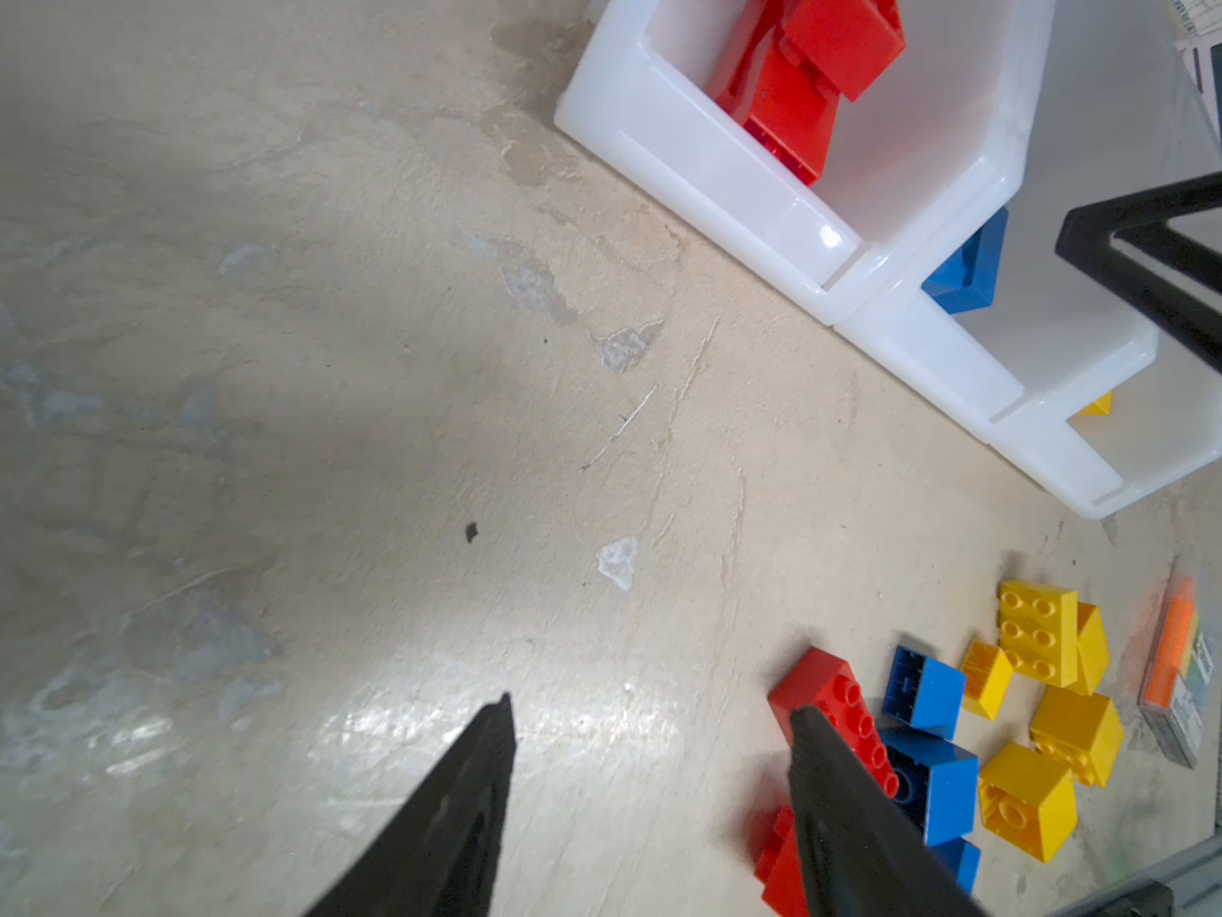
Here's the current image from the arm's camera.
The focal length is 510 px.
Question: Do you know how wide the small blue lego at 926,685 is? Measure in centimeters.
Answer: 3.8

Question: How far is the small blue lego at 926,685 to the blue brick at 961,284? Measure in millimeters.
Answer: 176

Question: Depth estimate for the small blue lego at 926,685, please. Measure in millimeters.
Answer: 246

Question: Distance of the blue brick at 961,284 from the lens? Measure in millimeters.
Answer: 227

